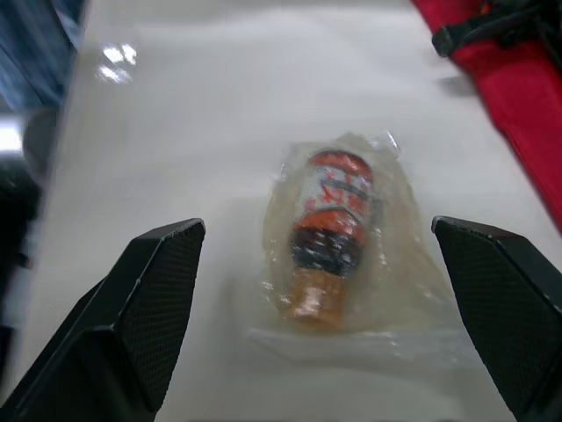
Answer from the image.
farther from viewpoint pixel column 283, row 302 vs pixel column 188, row 228:
pixel column 283, row 302
pixel column 395, row 215 camera range (cm):
15.7
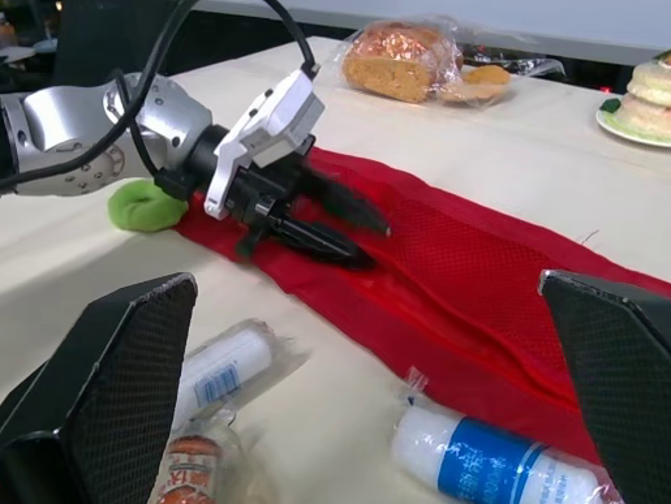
farther from viewpoint pixel column 627, row 494 vs pixel column 48, row 116:
pixel column 48, row 116
pixel column 669, row 78 camera range (cm):
52.5
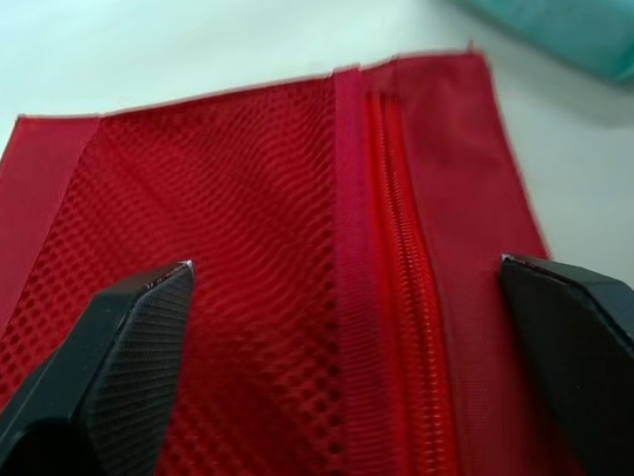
farther from viewpoint pixel column 268, row 335 vs pixel column 375, row 152:
pixel column 375, row 152
the zipper at column 398, row 301 camera range (cm):
9.5
